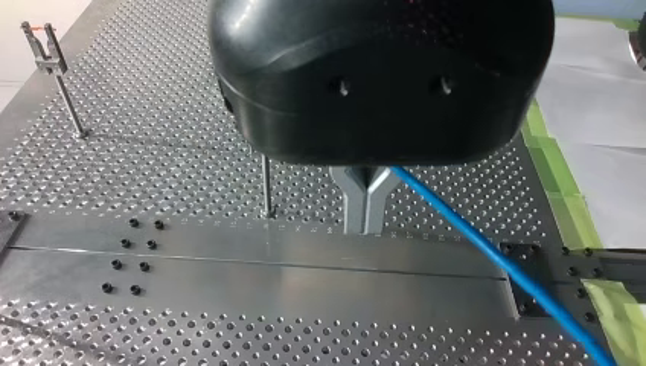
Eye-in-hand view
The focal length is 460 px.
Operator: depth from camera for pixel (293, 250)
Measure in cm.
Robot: 55.3 centimeters
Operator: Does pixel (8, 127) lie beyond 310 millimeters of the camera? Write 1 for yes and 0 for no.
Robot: 1
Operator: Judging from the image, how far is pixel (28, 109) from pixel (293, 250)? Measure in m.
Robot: 0.474 meters
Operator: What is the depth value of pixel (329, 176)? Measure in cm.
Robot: 64.2 centimeters
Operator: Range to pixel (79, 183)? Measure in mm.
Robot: 605 millimeters
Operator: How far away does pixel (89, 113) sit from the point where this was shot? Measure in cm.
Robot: 70.0 centimeters
